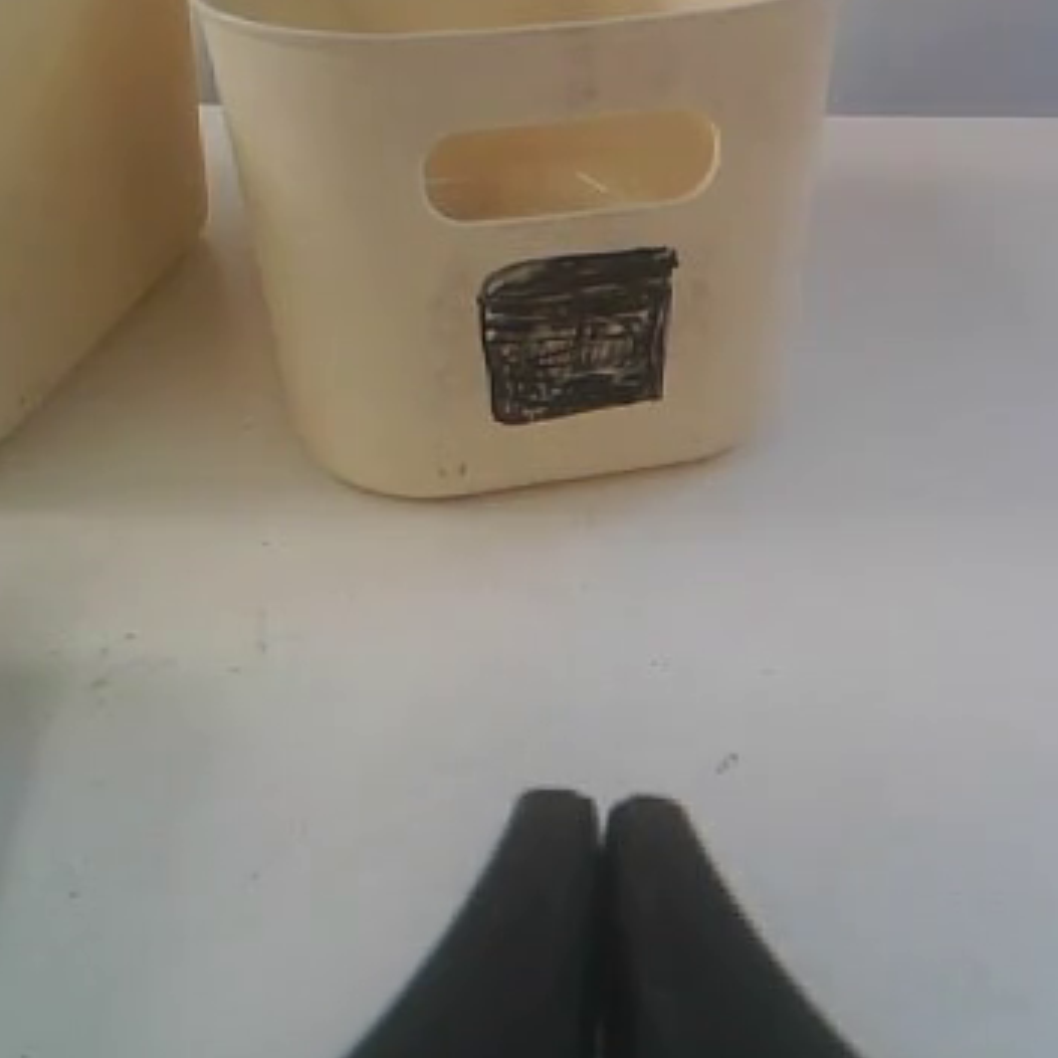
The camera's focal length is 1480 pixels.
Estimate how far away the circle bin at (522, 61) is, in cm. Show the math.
True span ≈ 15.4 cm
Opposite edges: (239, 165), (809, 165)
Span in the image = 809 - 239 = 570 px
Depth = focal length × true span / span in the image = 1480 × 15.4 / 570 = 40.0 cm
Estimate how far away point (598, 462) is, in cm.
45.8
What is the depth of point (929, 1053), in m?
0.296
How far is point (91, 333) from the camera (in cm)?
51.9
